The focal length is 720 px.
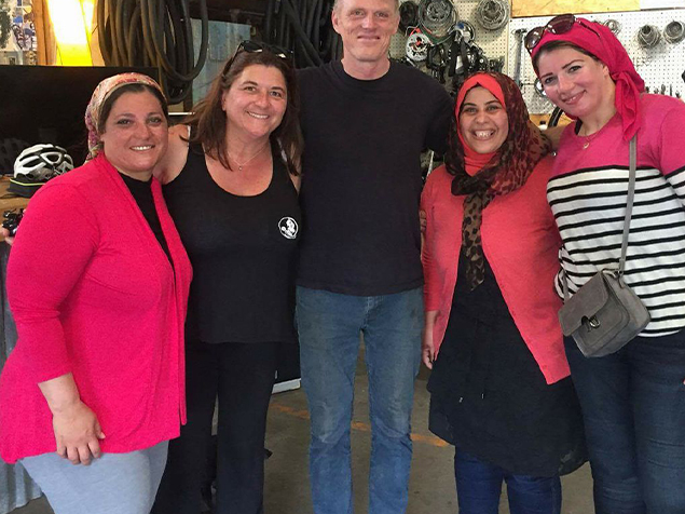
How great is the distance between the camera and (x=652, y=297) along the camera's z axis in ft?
5.37

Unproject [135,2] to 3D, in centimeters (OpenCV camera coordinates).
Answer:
(-106, -130, 370)

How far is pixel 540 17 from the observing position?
5167mm

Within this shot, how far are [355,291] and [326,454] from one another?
529 mm

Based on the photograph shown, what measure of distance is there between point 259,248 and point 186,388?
45 centimetres

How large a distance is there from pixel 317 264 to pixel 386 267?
19cm

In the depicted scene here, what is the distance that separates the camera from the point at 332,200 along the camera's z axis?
2010 millimetres

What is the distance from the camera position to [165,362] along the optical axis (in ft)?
5.61

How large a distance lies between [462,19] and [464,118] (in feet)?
11.9

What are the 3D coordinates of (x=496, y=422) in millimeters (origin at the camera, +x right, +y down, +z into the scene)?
(429, 461, 2023)

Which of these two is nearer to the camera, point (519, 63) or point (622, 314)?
point (622, 314)

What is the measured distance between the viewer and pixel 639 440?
172 centimetres

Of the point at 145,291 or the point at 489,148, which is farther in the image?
the point at 489,148

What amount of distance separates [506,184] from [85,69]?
204 centimetres

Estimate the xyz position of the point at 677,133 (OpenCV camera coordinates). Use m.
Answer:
(0.73, -0.27, 1.56)

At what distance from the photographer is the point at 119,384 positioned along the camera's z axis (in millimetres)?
1625

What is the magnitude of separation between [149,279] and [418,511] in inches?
64.6

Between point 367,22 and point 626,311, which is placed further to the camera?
point 367,22

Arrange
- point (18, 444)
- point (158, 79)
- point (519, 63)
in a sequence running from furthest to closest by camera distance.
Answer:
point (519, 63)
point (158, 79)
point (18, 444)

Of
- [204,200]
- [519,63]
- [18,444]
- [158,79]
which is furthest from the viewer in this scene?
[519,63]

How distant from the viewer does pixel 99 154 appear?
1726 millimetres

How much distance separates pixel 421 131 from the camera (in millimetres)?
2114

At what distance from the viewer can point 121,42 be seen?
360 cm
